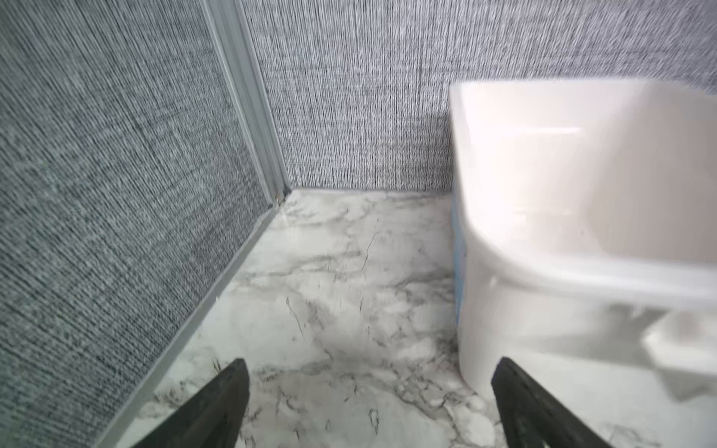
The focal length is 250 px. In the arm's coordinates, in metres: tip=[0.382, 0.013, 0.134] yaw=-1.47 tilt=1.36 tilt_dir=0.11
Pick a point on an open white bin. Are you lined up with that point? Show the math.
Open white bin: pixel (582, 271)
Spot straight below the gripper: below the image
Offset right in the image ≈ 0.088 m
Offset up in the image ≈ 0.027 m
Image right, in the arm's axes = (cos(yaw), sin(yaw)) = (cos(-1.47), sin(-1.47)) = (0.101, -0.995)
Image up, in the arm's axes = (-sin(yaw), cos(yaw)) = (0.995, 0.101)
Move = offset right · image right + offset up · image up = 0.088 · (0.101, -0.995) + 0.027 · (0.995, 0.101) = (0.036, -0.085) m
Goal = tip + move = (0.382, 0.013) + (0.036, -0.085) = (0.418, -0.072) m
Length of the move = √(0.036² + (-0.085)²) = 0.092 m
Lined up (within 0.02 m)? 0.092 ≥ 0.02, so no
